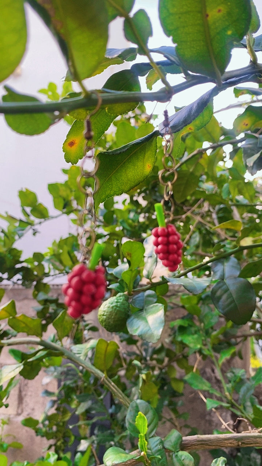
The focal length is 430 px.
What's the camera-distance offset of the green leaf at (124, 167) beyond the surface at (181, 34) in mm? 48 millimetres.
What's the camera-distance offset of the surface at (137, 161) beyond the surface at (84, 281) in mm? 53 millimetres.
How far is the red grape cluster charm at (84, 289) from me, looking through this camera in mm? 167 millimetres.
